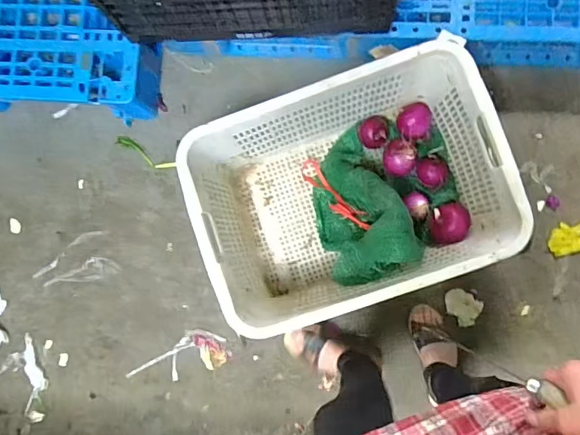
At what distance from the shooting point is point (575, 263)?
1067mm

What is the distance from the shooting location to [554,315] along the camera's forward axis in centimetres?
107.0

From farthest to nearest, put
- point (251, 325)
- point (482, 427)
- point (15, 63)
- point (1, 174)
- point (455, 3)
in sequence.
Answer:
point (1, 174), point (15, 63), point (455, 3), point (251, 325), point (482, 427)

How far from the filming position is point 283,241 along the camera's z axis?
1154 millimetres

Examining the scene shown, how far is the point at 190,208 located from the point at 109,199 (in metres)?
0.42

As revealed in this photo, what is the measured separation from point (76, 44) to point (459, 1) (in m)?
0.88

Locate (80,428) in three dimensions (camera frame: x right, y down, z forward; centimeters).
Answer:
(-51.3, 51.8, 115.6)

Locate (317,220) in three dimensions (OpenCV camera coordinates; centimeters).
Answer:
(6.7, 0.8, 113.7)

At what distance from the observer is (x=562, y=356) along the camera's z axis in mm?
1063

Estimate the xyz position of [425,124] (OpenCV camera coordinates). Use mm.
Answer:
(309, -214, 1078)

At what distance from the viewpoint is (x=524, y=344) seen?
3.528ft

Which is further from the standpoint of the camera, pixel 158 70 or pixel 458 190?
pixel 158 70

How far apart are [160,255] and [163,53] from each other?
0.52m

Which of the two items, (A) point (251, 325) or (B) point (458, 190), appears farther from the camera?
(B) point (458, 190)

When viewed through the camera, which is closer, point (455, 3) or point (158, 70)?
point (455, 3)

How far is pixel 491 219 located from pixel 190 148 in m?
0.63

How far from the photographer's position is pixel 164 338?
116.6 centimetres

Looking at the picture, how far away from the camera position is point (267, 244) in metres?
1.16

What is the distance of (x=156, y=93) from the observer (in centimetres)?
119.9

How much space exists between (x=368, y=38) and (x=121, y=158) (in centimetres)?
67.5

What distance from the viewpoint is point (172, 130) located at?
121.9 centimetres

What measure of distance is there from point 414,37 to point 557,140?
0.42 meters

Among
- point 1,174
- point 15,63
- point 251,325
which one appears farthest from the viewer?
point 1,174
